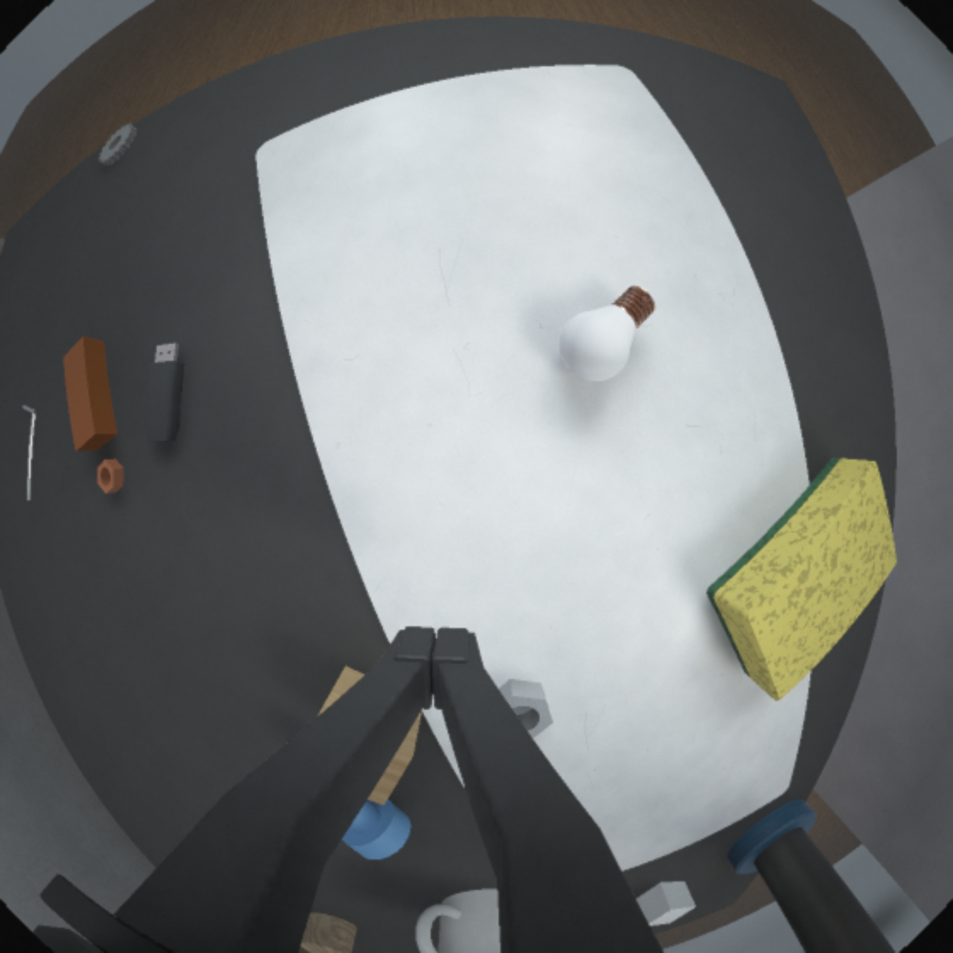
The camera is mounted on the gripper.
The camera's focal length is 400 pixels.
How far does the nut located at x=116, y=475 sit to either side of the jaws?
181 millimeters left
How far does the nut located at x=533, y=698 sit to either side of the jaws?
36 millimeters right
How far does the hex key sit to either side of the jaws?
308 millimeters left
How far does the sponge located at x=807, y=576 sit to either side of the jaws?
154 millimeters right
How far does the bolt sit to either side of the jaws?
40 millimeters left
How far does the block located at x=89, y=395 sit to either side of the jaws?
194 millimeters left
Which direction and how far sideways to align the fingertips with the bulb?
55 millimeters right
